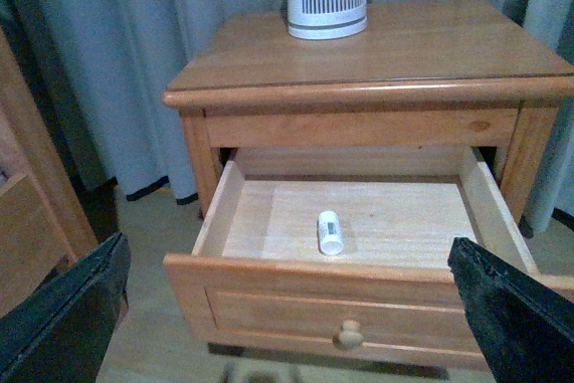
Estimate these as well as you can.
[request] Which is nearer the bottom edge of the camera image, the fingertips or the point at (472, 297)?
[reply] the point at (472, 297)
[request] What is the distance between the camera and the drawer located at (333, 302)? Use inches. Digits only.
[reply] 15.2
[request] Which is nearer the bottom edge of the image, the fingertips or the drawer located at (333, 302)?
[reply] the drawer located at (333, 302)
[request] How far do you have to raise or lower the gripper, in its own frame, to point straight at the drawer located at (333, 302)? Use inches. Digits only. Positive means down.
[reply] 9.3
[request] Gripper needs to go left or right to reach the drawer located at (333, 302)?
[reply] right
